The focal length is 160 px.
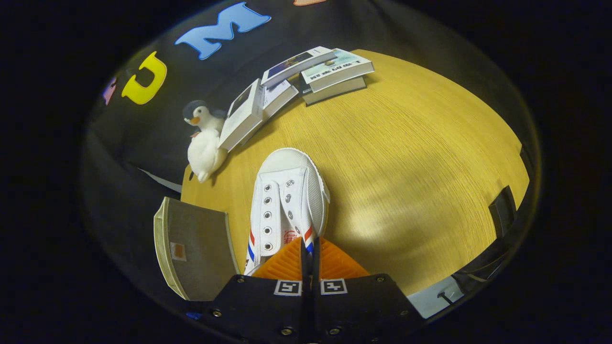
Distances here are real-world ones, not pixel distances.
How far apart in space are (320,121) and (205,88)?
627 mm

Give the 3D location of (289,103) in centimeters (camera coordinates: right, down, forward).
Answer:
(-6.1, -24.1, 39.5)

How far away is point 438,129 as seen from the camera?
18.4cm

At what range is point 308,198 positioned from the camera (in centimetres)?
14.2

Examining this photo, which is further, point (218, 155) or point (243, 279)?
point (218, 155)

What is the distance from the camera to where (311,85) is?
0.968ft

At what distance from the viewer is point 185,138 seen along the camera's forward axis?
25.33 inches

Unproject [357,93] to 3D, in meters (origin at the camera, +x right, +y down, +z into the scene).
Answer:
(0.104, -0.216, 0.290)

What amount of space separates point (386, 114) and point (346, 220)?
220mm

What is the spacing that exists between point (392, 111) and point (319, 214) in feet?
0.811

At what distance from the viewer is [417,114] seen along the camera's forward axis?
8.19 inches

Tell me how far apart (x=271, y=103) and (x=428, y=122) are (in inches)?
14.06

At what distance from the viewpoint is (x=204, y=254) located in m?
0.225

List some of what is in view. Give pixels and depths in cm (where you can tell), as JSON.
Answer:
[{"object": "plush penguin", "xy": [204, 141], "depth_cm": 38.6}, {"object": "grey storage box", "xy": [196, 248], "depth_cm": 21.5}, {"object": "white canvas shoe", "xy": [287, 191]}, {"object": "wooden table", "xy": [406, 157], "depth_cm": 20.4}]

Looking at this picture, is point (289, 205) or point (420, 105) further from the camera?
point (420, 105)

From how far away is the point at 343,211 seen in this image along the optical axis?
0.753 feet

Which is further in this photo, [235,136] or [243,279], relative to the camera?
[235,136]

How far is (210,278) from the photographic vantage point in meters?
0.194
